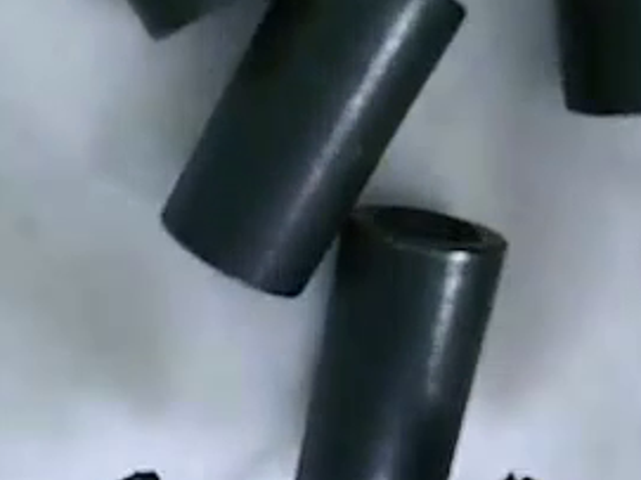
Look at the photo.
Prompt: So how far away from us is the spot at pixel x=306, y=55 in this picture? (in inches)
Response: Around 4.3 in.

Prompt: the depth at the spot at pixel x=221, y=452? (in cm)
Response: Roughly 13.3 cm.

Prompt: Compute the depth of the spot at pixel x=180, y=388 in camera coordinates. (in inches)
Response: Approximately 5.1 in.

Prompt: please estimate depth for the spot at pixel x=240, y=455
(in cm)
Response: The camera is 13.4 cm from the spot at pixel x=240, y=455.

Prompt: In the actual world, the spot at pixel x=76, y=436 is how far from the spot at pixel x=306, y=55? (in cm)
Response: It's about 5.6 cm.

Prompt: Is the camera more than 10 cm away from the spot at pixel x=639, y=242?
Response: yes

